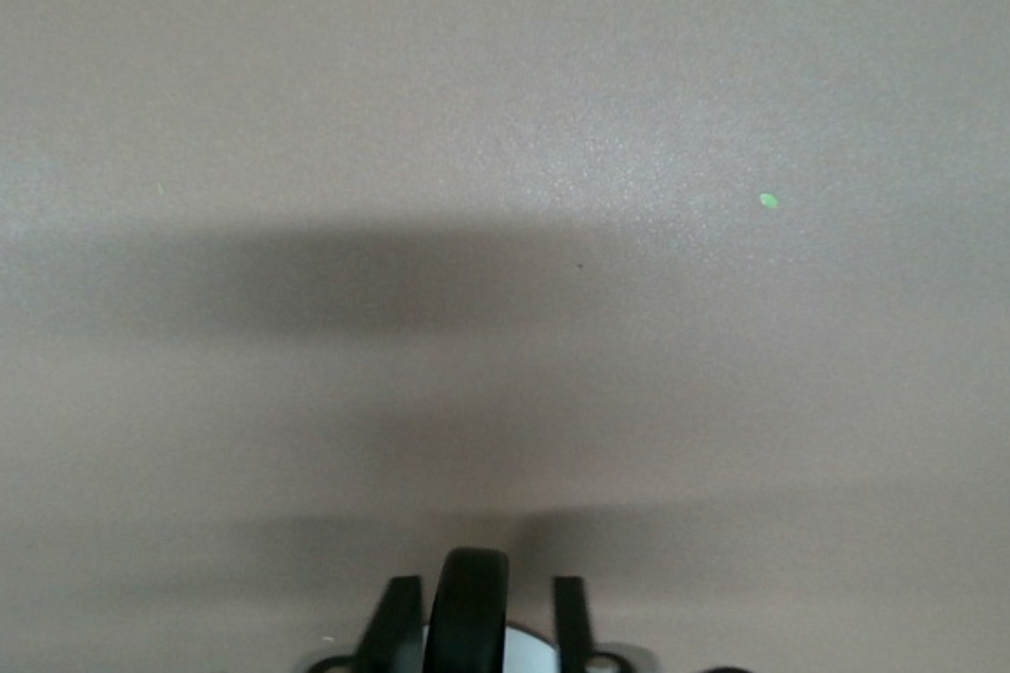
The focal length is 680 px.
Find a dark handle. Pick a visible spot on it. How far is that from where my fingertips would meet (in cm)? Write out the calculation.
Where the fingertips would meet: at (486, 613), depth ≈ 16.4 cm
Dark handle: at (471, 636), depth ≈ 14.9 cm
Ahead = object depth - fingertip depth = 14.9 - 16.4 = -1.5 cm
Right of the fingertips ≈ -0.2 cm
Down from the fingertips ≈ 0.0 cm
Total distance = √(ahead² + right² + down²) = √((-1.5)² + (-0.2)² + 0.0²) = 1.5 cm
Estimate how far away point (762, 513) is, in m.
0.205
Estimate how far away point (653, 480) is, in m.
0.203
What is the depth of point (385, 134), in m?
0.184
